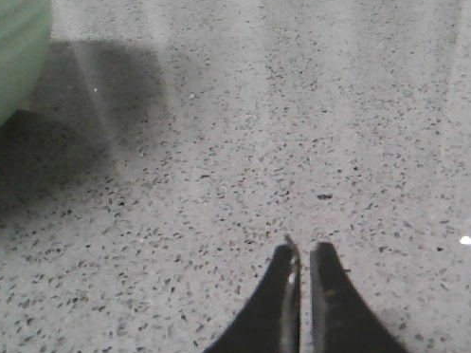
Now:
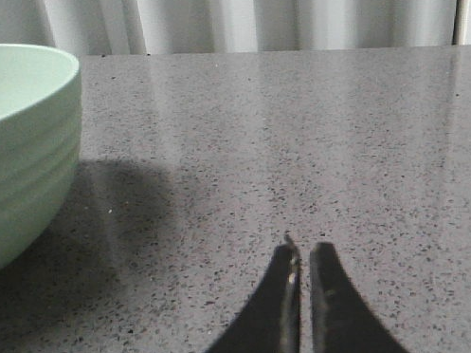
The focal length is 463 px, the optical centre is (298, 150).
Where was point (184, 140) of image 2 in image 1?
[173, 20]
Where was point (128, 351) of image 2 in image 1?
[120, 223]
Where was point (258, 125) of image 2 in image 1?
[253, 4]
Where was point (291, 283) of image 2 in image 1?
on the gripper
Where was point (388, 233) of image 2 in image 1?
[394, 109]
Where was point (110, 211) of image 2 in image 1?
[95, 89]
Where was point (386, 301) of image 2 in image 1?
[391, 173]
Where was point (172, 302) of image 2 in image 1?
[165, 176]
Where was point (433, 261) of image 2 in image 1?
[442, 134]
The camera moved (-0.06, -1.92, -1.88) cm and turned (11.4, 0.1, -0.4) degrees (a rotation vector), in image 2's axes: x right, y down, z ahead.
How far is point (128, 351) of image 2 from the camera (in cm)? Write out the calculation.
In image 1: (120, 223)
Lens distortion: small
Without the rotation = (120, 223) rotated by (-11.4, -0.1, 0.4) degrees = (109, 321)
Parallax in y = 321 − 351 = -30 px
Pixels from centre = 321 − 150 = 171 px
Depth = (focal length × move down − pixels from centre × move ahead) / parallax = (463 × (-1.92) − 171 × (-1.88)) / (-30) = (-888.96 − (-321.48)) / (-30) = -567.48 / (-30) = 18.9 cm
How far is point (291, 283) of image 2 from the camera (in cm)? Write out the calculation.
In image 1: it moves with the camera, so can't triangulate
Depth ≈ 9.2 cm
